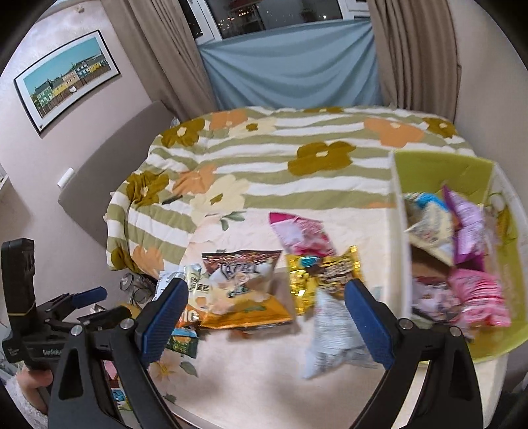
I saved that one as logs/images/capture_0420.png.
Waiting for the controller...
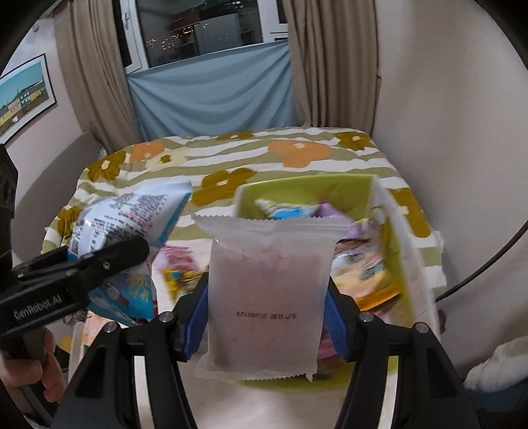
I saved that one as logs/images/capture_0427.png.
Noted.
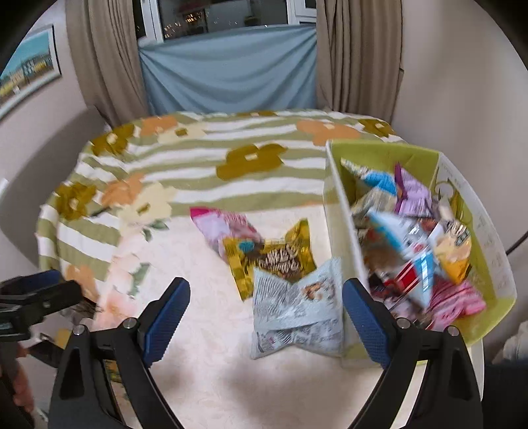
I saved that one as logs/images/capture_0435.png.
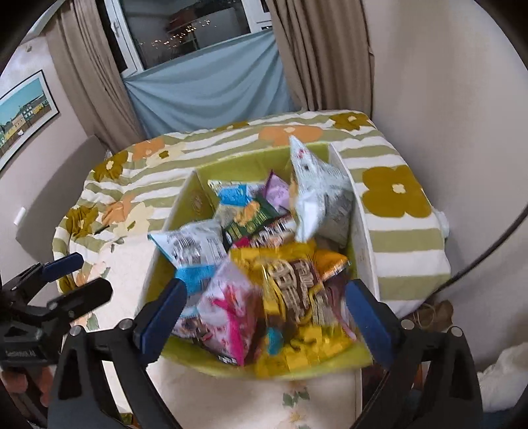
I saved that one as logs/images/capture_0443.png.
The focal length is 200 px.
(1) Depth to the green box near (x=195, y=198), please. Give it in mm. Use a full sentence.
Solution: The green box near (x=195, y=198) has a depth from the camera of 330 mm.
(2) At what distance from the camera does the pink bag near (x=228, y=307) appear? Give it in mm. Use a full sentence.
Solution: In this image, the depth of the pink bag near (x=228, y=307) is roughly 175 mm.
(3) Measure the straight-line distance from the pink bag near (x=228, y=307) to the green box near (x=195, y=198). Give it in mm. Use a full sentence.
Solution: The estimated distance from the green box near (x=195, y=198) to the pink bag near (x=228, y=307) is 215 mm.
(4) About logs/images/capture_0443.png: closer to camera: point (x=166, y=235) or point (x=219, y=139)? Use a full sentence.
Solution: Measured from the camera, the closer of point (x=166, y=235) and point (x=219, y=139) is point (x=166, y=235).
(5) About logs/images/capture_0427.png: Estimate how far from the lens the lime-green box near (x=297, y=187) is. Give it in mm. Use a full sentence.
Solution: In camera coordinates, the lime-green box near (x=297, y=187) has a depth of 346 mm.
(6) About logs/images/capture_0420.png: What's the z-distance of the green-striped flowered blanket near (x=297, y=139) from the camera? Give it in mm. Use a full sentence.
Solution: The distance between the camera and the green-striped flowered blanket near (x=297, y=139) comes out to 833 mm.
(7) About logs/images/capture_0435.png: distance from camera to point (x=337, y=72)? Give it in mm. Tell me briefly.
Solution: The depth at point (x=337, y=72) is 888 mm.
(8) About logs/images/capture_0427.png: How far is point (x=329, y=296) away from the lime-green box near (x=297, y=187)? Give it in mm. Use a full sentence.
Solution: The lime-green box near (x=297, y=187) lies at a distance from point (x=329, y=296) of about 272 mm.
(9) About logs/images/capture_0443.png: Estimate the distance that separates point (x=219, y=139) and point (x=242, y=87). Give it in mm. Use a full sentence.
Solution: A string stretched from point (x=219, y=139) to point (x=242, y=87) would measure 510 mm.
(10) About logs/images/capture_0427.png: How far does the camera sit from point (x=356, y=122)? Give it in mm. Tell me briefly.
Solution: The image puts point (x=356, y=122) at a depth of 1138 mm.
